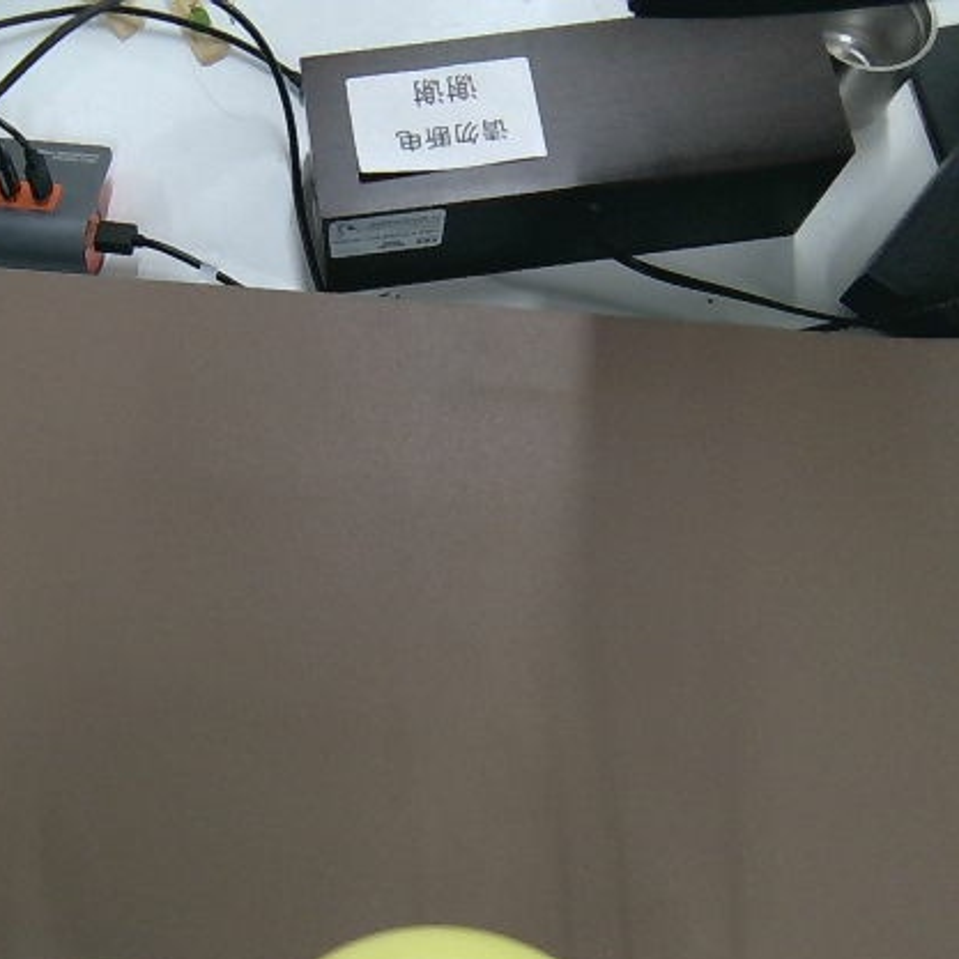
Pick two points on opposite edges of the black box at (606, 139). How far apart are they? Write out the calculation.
True size ≈ 22.8 cm
Edge pixels: (308, 176), (842, 111)
Size in the image = sqrt((842 - 308)^2 + (176 - 111)^2) = 538 px
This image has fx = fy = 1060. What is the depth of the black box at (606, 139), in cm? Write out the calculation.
Distance from the camera = focal length * true size / size in the image = 1060 * 22.8 / 538 = 44.9 cm
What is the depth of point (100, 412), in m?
0.390
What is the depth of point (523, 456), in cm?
38.2
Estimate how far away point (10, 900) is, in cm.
35.1
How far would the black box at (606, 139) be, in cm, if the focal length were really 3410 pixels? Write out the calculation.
Distance from the camera = focal length * true size / size in the image = 3410 * 22.8 / 538 = 144.5 cm
